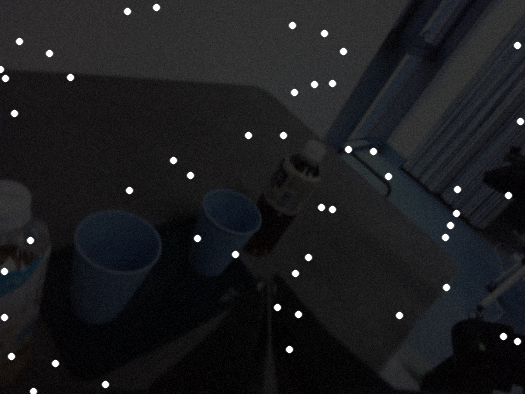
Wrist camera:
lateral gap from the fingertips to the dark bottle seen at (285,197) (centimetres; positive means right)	2.4
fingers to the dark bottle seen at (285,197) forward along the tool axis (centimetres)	40.1
